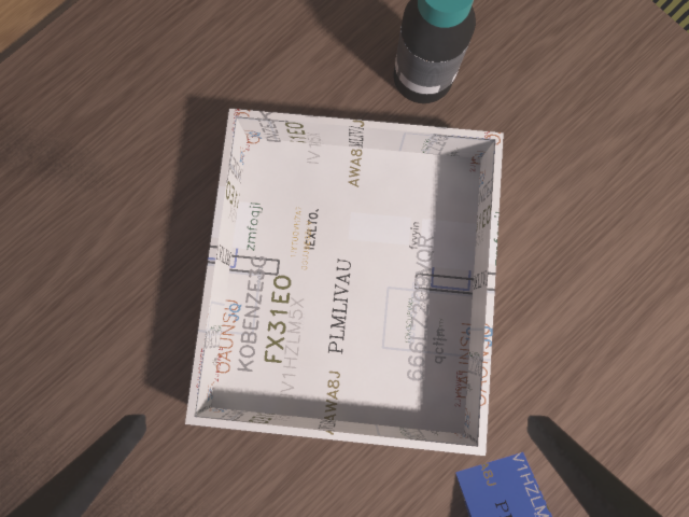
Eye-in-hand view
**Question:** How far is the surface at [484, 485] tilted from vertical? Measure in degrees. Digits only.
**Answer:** 62

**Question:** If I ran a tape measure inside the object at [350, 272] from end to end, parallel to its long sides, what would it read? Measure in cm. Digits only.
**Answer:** 18

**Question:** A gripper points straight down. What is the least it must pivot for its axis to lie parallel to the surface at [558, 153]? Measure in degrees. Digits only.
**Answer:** 90

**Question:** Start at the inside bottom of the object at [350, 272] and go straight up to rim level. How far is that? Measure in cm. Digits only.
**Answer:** 4

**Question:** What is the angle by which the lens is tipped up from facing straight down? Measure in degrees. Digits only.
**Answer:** 8

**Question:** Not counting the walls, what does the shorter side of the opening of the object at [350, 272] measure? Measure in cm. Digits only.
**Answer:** 16

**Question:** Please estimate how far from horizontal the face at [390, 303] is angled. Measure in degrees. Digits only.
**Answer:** 0

